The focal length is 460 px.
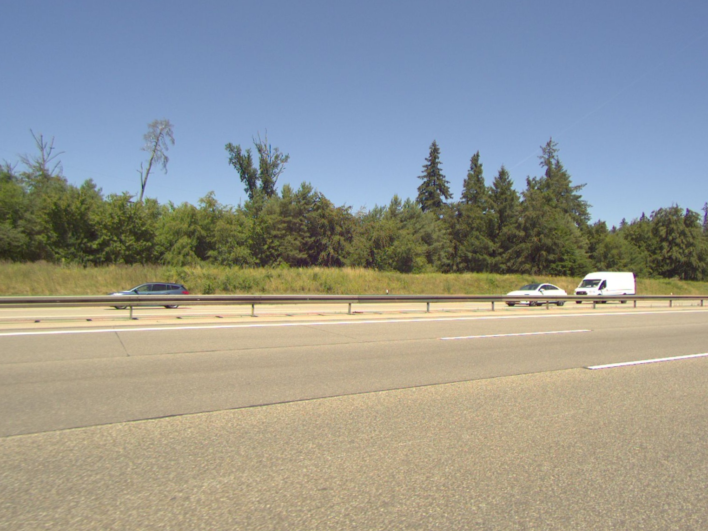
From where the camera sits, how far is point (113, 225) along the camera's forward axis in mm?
45630

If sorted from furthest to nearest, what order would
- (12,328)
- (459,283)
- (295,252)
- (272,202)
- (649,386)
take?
(272,202)
(295,252)
(459,283)
(12,328)
(649,386)

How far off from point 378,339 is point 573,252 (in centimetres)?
7972

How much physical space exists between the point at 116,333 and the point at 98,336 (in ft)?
1.88

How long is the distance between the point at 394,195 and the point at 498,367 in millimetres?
66246

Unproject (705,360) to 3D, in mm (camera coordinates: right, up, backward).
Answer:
(6480, -1690, -8890)

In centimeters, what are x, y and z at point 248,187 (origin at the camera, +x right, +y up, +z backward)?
(-1664, 1171, -7071)

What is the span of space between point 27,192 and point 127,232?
13179 mm

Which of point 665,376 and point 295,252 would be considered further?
point 295,252

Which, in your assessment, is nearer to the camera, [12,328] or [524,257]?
[12,328]

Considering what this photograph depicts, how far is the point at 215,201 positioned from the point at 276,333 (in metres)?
48.9

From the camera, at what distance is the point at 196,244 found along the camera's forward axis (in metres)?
57.3

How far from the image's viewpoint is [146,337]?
30.7 feet

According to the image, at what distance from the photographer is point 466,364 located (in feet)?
25.3

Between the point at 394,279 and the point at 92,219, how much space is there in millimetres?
30419

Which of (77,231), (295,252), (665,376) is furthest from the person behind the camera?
(295,252)

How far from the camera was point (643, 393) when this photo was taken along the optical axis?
6173 mm

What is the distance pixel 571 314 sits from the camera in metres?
18.5

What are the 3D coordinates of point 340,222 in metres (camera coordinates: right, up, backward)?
(-1.86, 5.68, -62.42)

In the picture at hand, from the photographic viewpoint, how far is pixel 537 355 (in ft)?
29.0

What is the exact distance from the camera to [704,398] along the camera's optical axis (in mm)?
6087

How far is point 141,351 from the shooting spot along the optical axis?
309 inches

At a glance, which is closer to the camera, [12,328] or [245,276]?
[12,328]
